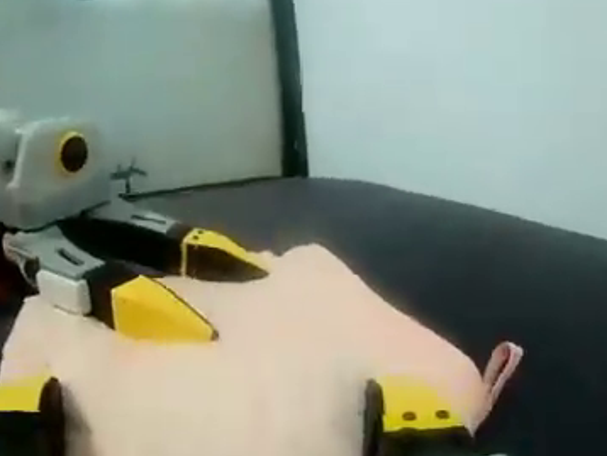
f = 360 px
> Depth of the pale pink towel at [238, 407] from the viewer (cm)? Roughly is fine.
11
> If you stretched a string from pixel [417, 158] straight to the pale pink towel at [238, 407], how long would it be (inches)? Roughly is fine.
25
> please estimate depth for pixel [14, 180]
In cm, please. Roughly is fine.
16
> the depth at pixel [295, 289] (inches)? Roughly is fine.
8
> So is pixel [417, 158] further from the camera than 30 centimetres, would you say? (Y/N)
Y
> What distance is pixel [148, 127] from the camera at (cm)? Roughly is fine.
76
